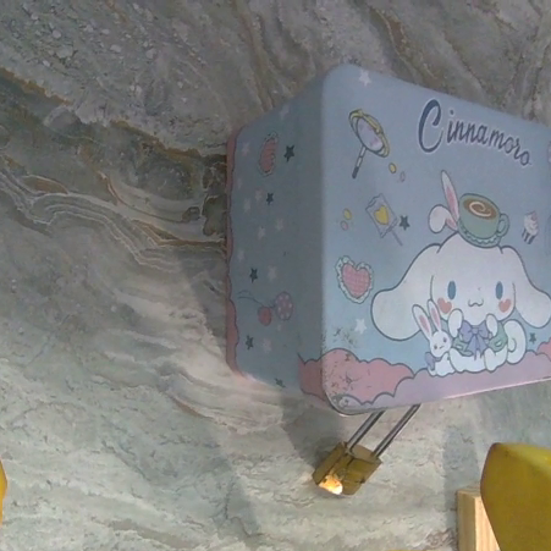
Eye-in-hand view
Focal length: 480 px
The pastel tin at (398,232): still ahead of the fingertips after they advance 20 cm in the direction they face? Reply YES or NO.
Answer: NO
